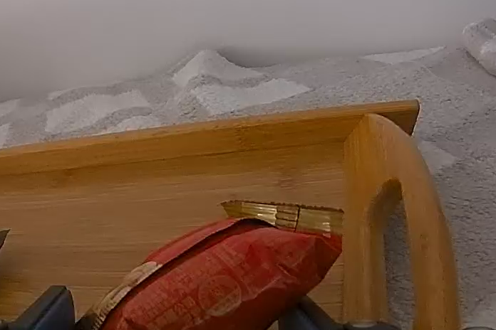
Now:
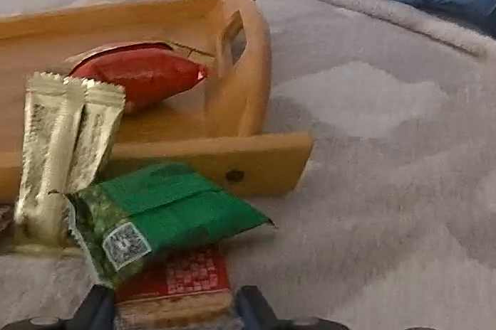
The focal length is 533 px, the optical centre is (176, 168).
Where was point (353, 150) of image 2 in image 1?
out of view
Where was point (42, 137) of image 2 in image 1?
out of view
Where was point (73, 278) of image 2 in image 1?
out of view
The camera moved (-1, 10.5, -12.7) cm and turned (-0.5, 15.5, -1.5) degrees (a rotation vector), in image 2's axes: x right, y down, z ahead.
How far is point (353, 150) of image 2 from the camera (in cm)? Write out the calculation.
Match in image 1: out of view, so can't triangulate
Depth by eye ≈ 24.1 cm
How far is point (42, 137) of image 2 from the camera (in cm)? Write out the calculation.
Match in image 1: out of view, so can't triangulate
Depth by eye ≈ 19.9 cm
